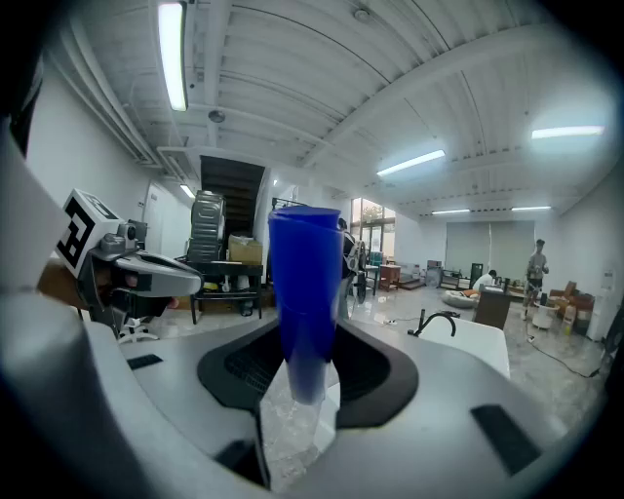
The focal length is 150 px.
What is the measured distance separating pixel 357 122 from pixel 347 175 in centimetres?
181.0

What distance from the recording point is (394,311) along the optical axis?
258.7 centimetres

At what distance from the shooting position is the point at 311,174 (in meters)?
2.875

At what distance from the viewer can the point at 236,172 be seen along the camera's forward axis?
2766mm

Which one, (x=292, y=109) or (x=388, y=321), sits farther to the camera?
(x=388, y=321)

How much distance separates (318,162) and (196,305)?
135.43 inches

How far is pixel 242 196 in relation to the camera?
127.15 inches

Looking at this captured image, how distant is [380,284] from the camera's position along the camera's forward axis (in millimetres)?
4245

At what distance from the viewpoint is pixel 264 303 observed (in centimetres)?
249.2

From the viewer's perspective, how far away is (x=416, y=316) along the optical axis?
2.317 metres

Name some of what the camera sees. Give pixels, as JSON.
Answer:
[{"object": "bottle", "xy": [303, 283]}]

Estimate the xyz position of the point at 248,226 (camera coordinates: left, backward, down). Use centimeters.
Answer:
(187.5, -393.9, -55.6)

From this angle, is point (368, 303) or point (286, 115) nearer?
point (286, 115)

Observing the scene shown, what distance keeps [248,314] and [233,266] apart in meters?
0.867

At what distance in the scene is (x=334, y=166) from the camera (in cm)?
287.2

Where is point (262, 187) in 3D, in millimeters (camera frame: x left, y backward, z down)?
(1169, -3104, -1330)

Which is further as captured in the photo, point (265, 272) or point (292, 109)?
point (265, 272)

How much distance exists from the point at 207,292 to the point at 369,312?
2.770 meters
